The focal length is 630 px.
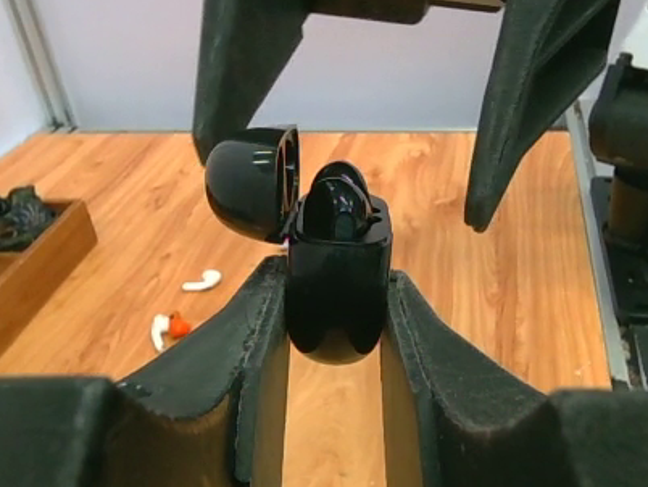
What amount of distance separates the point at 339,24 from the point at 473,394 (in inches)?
30.09

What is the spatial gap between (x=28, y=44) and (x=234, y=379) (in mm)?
952

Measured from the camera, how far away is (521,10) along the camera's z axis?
0.426 ft

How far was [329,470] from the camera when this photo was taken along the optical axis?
14.84 inches

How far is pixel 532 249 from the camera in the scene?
20.64 inches

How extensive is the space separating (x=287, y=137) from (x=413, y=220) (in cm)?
46.8

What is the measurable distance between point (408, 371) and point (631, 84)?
415 millimetres

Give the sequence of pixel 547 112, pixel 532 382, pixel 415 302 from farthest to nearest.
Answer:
pixel 532 382 > pixel 547 112 > pixel 415 302

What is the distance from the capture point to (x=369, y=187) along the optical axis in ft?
2.113

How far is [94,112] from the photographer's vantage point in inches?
37.42

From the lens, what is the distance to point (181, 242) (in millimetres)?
601

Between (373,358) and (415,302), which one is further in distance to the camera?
(373,358)

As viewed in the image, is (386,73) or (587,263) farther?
(386,73)

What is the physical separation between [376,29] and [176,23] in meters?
0.274

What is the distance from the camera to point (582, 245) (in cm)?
52.0

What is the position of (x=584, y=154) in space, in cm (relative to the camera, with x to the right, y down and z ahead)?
(27.4, -9.4, 65.0)

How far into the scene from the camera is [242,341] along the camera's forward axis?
3.80 inches

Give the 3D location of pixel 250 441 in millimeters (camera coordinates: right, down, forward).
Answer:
(-9, 25, 83)

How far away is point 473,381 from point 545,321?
1.310 ft

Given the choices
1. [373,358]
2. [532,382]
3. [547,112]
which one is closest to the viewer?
[547,112]

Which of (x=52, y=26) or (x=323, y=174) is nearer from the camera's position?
(x=323, y=174)

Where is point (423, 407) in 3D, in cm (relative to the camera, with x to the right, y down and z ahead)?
(1.1, 1.8, 6.9)

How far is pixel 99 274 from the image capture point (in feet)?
1.881
